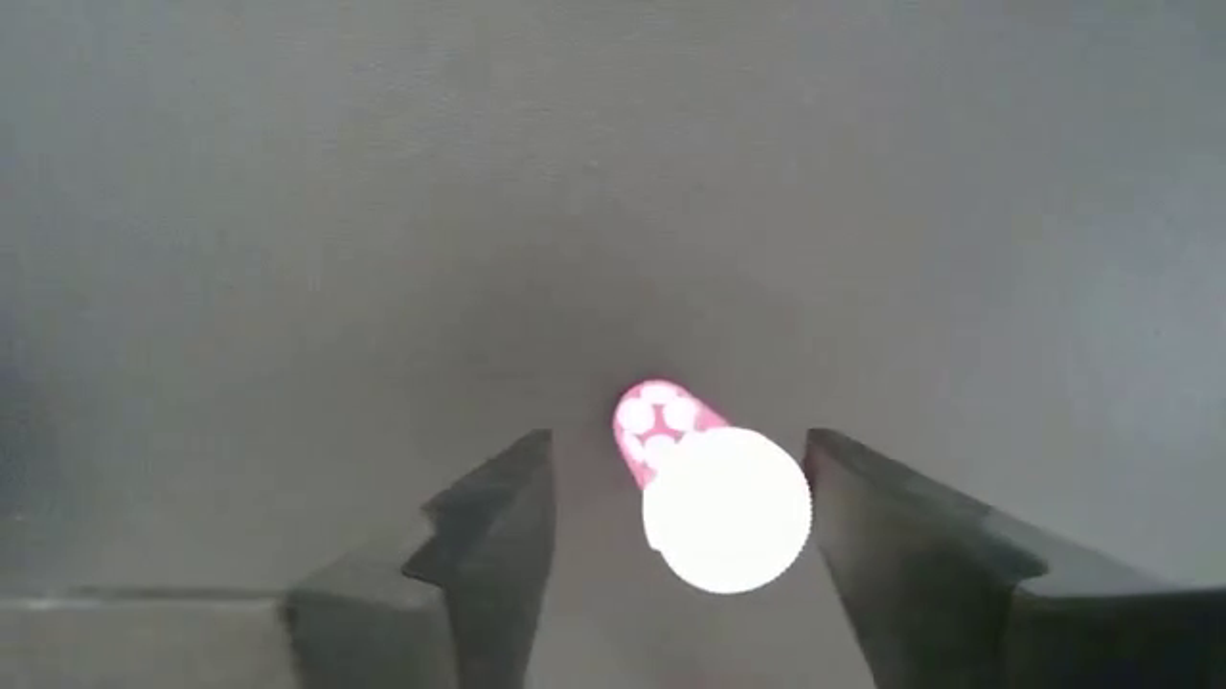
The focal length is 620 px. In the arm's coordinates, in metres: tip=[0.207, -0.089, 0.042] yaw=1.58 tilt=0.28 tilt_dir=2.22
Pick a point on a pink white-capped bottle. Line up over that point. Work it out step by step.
Pink white-capped bottle: pixel (700, 487)
Where the gripper would land: (675, 458)
Offset right in the picture ≈ 0.002 m
Offset up in the picture ≈ -0.001 m
Picture right, in the arm's axes = (cos(yaw), sin(yaw)) = (cos(1.58), sin(1.58)) = (-0.009, 1.000)
Picture up, in the arm's axes = (-sin(yaw), cos(yaw)) = (-1.000, -0.009)
Move = offset right × picture right + offset up × picture up = 0.002 × (-0.009, 1.000) + (-0.001) × (-1.000, -0.009) = (0.001, 0.002) m
Target = tip + move = (0.207, -0.089) + (0.001, 0.002) = (0.208, -0.087) m
Distance to move = √(0.001² + 0.002²) = 0.002 m
Lined up to begin with (within 0.02 m)? 0.002 < 0.02, so yes
